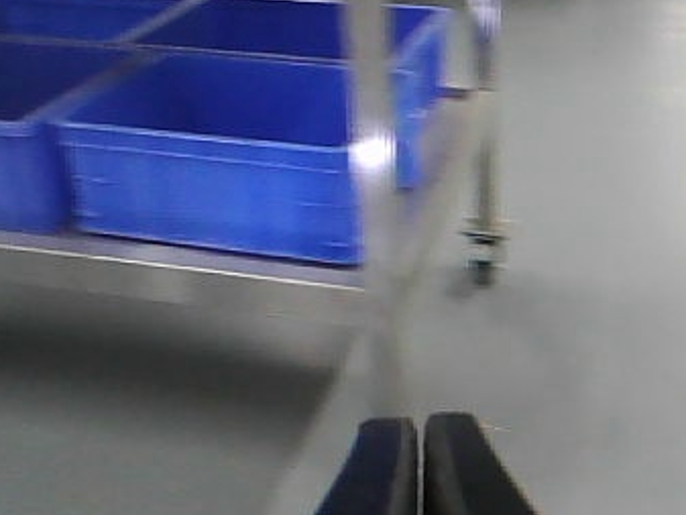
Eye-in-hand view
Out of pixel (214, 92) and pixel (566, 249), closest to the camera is pixel (214, 92).
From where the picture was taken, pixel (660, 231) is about 2.19 m away.
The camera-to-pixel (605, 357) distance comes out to 1.77 m.
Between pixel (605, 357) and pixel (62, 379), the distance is 0.95 m.
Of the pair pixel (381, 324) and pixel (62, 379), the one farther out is pixel (62, 379).
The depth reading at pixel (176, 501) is 1.51 m.
